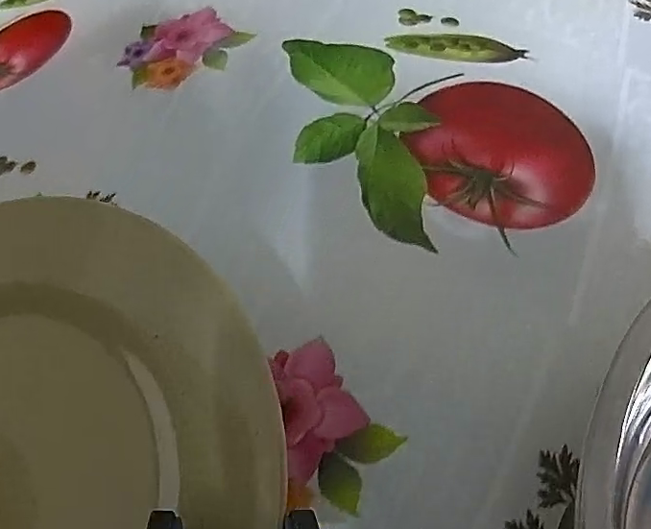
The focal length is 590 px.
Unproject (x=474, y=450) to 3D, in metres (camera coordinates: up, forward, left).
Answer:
(-0.047, 0.147, -0.041)

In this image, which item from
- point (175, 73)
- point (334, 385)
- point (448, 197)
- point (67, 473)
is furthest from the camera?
point (175, 73)

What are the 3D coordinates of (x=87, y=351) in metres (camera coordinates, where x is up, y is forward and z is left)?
(-0.021, 0.142, 0.061)

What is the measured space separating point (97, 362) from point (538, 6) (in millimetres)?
234

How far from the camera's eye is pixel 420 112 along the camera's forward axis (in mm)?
209

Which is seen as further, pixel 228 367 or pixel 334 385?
pixel 334 385

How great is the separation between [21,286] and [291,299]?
78 millimetres

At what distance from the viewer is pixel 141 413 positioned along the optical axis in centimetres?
13.4

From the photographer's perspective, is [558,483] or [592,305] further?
[592,305]

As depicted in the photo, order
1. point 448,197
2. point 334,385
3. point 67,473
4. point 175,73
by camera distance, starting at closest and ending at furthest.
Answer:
point 67,473, point 334,385, point 448,197, point 175,73

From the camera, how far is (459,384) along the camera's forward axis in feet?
0.51

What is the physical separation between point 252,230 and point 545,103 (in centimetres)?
12.0

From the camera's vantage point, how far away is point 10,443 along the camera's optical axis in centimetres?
13.5

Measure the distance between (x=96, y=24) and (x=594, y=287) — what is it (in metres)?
0.25

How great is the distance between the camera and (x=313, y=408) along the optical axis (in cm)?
15.8

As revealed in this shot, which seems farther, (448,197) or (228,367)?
(448,197)

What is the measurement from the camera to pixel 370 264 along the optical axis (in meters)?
0.18

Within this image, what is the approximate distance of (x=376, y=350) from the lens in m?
0.16

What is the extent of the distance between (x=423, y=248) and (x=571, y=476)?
0.08m

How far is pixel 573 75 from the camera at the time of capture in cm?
21.4

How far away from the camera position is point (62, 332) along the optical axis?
14.4 centimetres

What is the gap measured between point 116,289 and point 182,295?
0.02 metres

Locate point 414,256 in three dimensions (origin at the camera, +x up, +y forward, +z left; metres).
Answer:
(0.003, 0.179, -0.027)
